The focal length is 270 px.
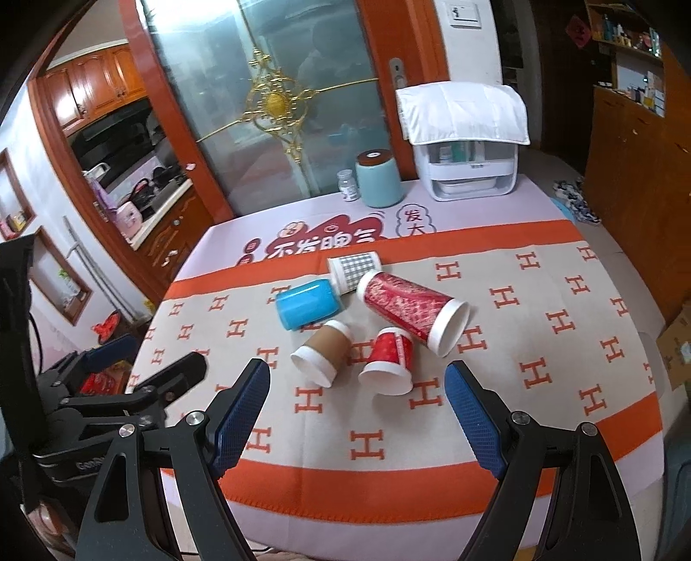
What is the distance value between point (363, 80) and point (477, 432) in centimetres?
82.2

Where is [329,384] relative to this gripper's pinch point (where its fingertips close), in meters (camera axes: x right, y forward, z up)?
(-0.042, 0.246, -0.093)

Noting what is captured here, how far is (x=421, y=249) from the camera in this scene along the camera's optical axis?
0.551 metres

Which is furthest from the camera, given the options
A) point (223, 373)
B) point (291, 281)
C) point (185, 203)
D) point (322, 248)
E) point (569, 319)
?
point (185, 203)

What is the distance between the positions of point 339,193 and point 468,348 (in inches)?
24.62

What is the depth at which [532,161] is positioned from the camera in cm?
217.2

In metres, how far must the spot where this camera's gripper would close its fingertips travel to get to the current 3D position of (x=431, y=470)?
0.267

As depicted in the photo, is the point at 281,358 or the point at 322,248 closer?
the point at 281,358

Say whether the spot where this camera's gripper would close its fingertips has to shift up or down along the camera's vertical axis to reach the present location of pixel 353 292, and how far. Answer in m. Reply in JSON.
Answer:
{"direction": "up", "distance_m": 0.044}

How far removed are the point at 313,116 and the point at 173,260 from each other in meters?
1.423

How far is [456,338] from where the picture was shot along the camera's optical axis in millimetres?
396

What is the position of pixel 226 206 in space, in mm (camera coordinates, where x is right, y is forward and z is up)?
(-487, 866, 338)

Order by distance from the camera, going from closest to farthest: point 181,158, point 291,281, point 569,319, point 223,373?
point 569,319
point 223,373
point 291,281
point 181,158

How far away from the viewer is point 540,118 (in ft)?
6.922

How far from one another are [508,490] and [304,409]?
0.378 meters

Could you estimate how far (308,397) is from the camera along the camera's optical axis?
0.398m

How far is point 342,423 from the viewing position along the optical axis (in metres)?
0.360

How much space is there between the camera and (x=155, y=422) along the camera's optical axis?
7.9 centimetres

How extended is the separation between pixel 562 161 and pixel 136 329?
4334mm

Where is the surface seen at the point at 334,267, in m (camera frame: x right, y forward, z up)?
(-0.040, 0.471, 0.051)

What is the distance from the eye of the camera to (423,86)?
46.0 cm

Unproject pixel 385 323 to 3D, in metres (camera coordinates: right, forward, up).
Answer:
(0.049, 0.456, -0.046)

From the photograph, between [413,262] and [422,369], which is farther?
[413,262]

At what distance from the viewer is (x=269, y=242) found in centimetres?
71.6

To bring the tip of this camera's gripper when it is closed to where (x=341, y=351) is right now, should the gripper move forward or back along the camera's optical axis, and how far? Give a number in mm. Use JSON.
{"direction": "forward", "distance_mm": 265}

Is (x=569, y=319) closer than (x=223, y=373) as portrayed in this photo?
Yes

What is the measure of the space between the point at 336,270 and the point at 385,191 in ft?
1.024
